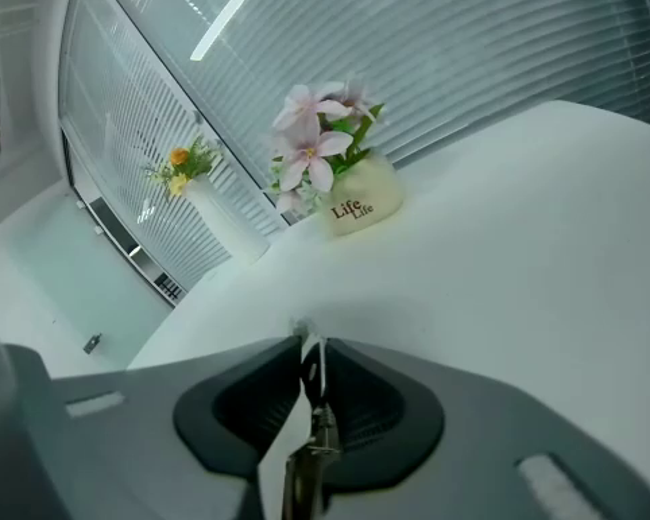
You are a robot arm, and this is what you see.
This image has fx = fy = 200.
What's the depth of the spot at 482,173 in this frame? [cm] Roughly is fine. Just the number. -> 19
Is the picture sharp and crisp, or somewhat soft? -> It is somewhat soft, with fine details looking a little smeared.
For this photo, is the spot at 161,78 or the spot at 370,271 closer to the camera? -> spot at 370,271
What's the camera's distance to the point at 356,204? [cm] Roughly is fine. Just the number. -> 25
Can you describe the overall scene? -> A gripper with dark fingers holds something thin, part white and part metallic, above a white tabletop. Toward the back of the table are a cream pot of pale pink flowers and a tall white vase with orange and yellow flowers. Behind them are glass panels with horizontal blinds, and the whole view is tilted.
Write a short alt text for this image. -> A tilted wrist-camera view of a gripper over a white table with two vases of flowers beside a window with blinds.
How much distance separates the camera from the spot at 386,247? [cm] Roughly is fine. Just the number. -> 21
